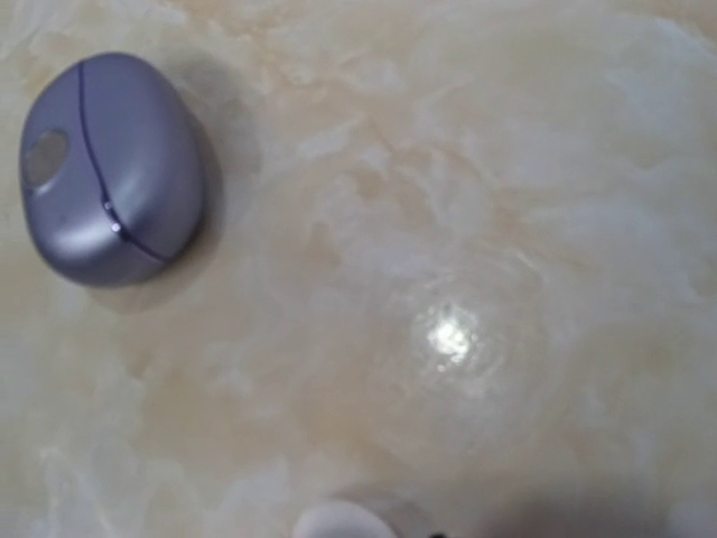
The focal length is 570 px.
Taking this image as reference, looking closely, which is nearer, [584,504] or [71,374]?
[584,504]

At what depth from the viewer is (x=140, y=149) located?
121 millimetres

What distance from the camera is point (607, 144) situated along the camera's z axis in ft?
0.393

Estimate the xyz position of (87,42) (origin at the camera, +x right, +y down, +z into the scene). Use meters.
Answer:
(-0.091, -0.078, 0.178)

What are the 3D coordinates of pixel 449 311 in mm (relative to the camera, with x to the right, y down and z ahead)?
(20, 9, 118)

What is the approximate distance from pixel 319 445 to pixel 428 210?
56 millimetres

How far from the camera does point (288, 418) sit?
0.392 ft

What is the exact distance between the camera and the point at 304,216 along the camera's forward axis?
0.134 m

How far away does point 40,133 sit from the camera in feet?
0.427

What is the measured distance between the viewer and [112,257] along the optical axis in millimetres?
121

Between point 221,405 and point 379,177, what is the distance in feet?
0.207

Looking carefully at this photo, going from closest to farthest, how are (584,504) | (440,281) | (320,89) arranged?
(584,504) < (440,281) < (320,89)

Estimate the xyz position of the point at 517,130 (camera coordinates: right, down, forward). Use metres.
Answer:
(0.038, -0.032, 0.126)

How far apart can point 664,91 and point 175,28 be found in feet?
0.462

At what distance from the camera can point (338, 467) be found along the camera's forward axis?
11.3 centimetres

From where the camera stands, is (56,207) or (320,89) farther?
(320,89)

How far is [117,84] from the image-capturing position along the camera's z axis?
0.425 feet

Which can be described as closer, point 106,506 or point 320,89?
point 106,506

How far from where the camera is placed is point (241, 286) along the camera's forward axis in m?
0.132

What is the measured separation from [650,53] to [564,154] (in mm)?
36

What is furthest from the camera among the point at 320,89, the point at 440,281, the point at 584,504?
the point at 320,89

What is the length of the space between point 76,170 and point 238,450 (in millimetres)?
72

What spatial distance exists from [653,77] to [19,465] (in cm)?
18.6
